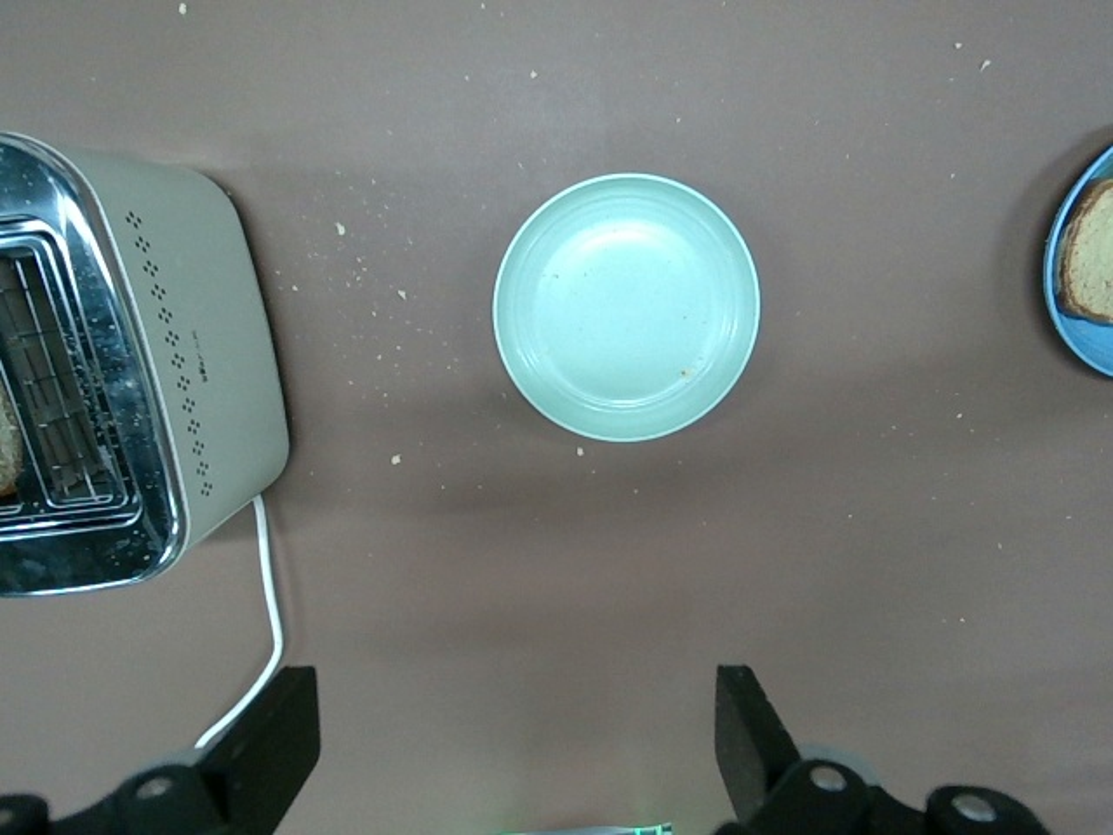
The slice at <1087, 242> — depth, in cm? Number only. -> 49.0
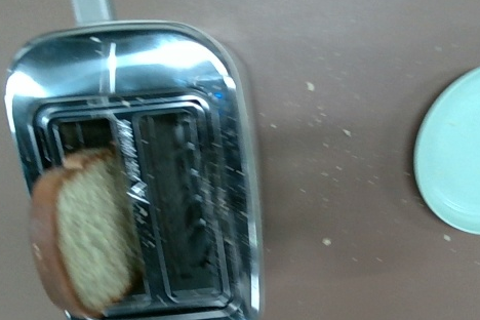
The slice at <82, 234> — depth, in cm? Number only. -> 24.6
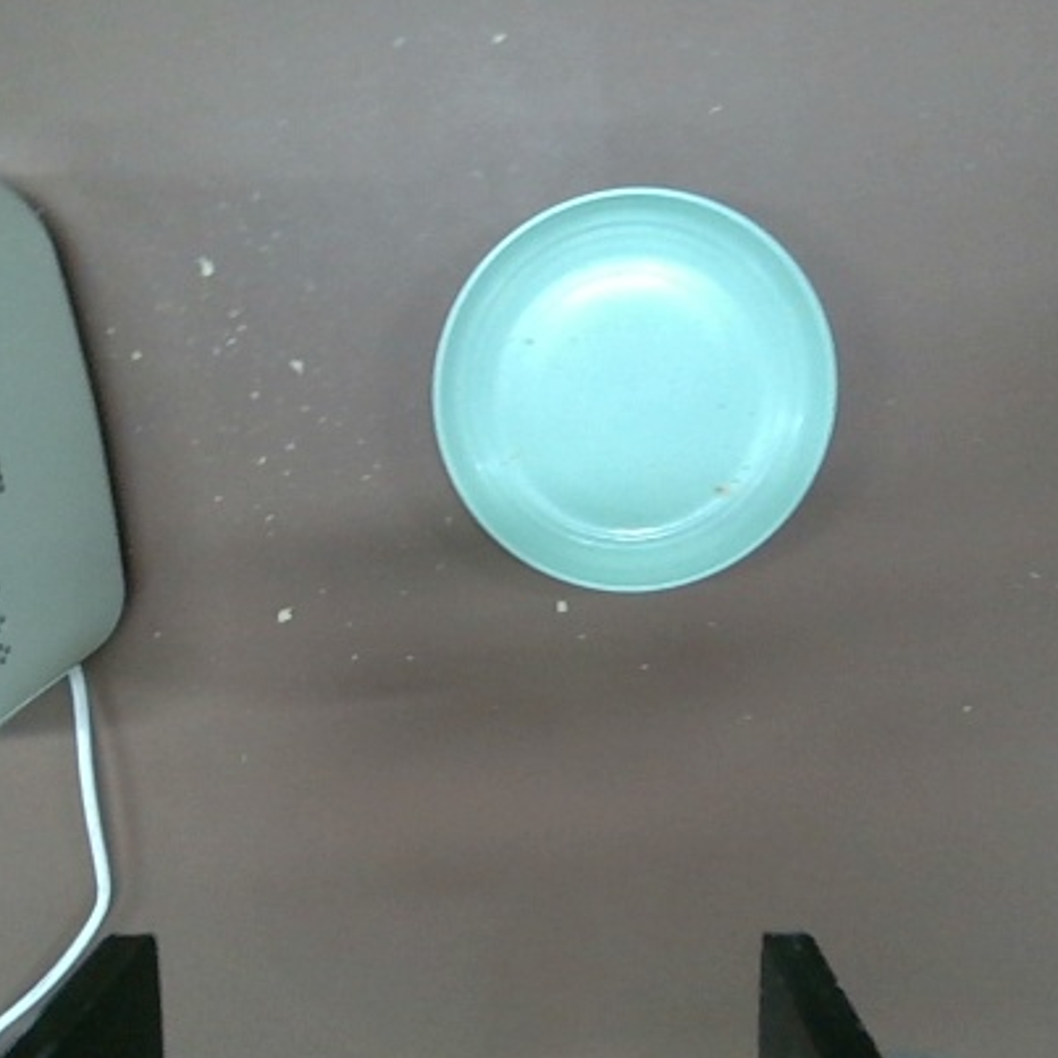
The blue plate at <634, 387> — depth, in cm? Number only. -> 52.2
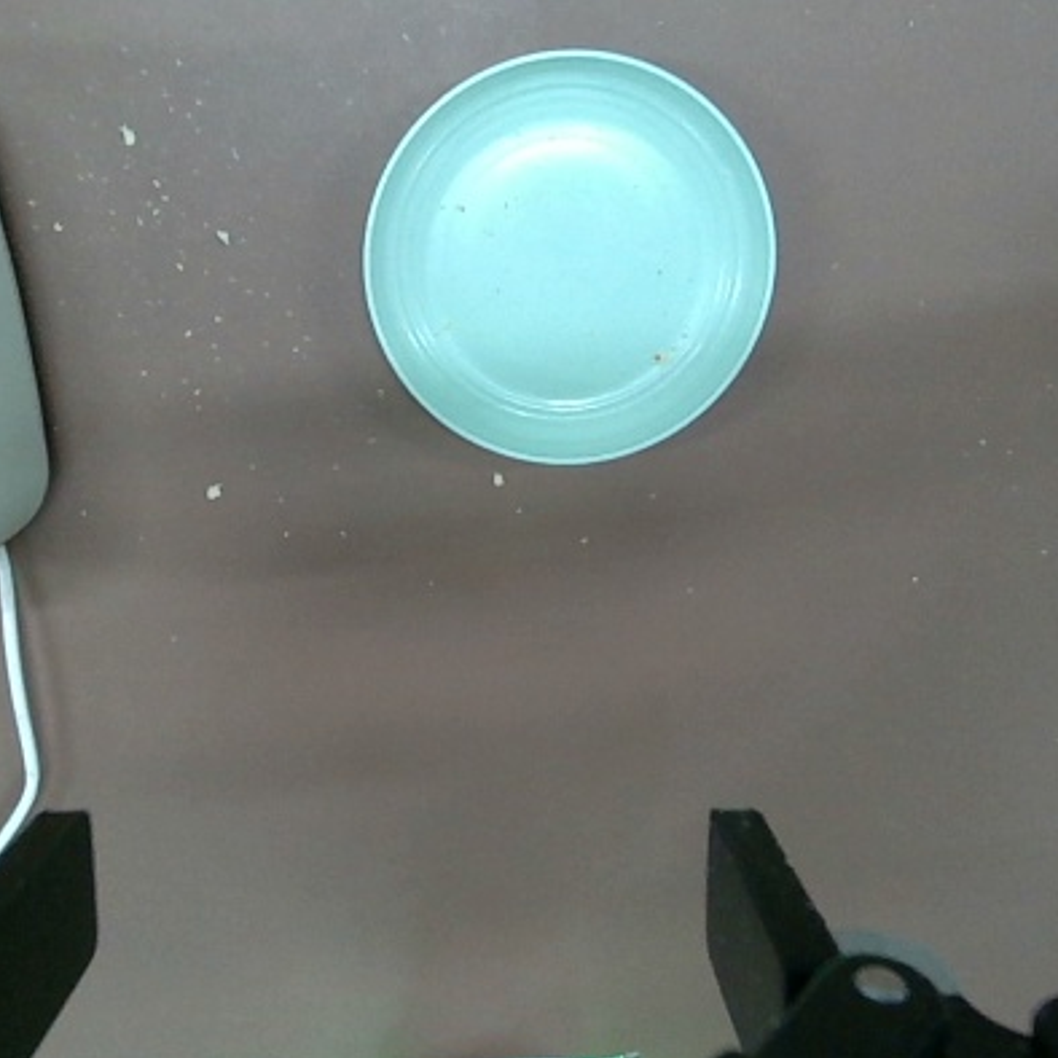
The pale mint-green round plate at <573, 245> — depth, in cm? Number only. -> 51.8
